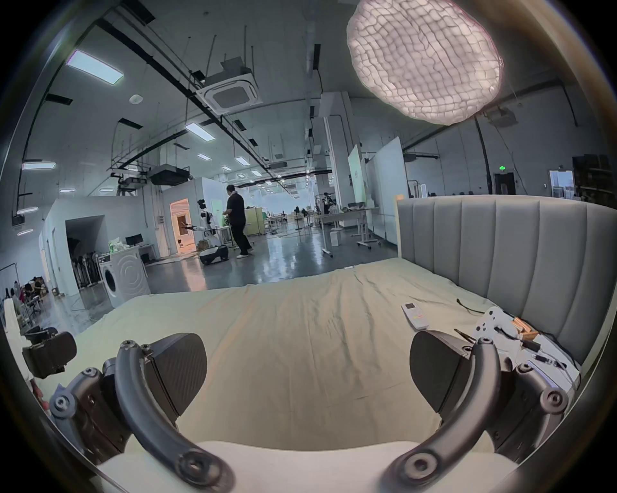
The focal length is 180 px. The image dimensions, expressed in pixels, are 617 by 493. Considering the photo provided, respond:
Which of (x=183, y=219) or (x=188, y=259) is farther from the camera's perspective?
(x=183, y=219)

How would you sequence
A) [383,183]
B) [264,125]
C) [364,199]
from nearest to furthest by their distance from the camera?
[383,183], [364,199], [264,125]

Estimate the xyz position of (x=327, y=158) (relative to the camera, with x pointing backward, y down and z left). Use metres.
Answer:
(-6.912, -3.608, -0.759)

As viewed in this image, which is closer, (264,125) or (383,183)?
(383,183)

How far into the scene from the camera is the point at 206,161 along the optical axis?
623.5cm

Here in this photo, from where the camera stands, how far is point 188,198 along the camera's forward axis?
6074mm

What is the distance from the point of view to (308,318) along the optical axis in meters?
0.597

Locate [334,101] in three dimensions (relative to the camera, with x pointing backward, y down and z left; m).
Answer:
(-5.009, -5.038, -0.900)

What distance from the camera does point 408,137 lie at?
650.8cm

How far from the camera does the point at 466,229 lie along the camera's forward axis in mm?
489

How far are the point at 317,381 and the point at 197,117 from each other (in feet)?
19.259

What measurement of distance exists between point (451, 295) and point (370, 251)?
104.31 inches

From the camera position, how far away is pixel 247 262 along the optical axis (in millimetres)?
3762

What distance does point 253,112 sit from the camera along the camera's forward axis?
5209 mm

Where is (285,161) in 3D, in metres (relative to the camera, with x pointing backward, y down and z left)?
(-7.219, -3.650, 1.007)

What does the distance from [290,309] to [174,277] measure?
3.944 m

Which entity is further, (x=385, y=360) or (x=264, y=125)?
(x=264, y=125)

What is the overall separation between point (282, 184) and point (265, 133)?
7.649 feet

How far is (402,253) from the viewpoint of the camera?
99.7 cm

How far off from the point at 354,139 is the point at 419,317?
20.654 feet

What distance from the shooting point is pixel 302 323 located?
573 mm

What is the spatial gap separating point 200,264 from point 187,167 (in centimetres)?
455.3

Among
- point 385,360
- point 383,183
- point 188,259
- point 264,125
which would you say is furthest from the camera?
point 264,125
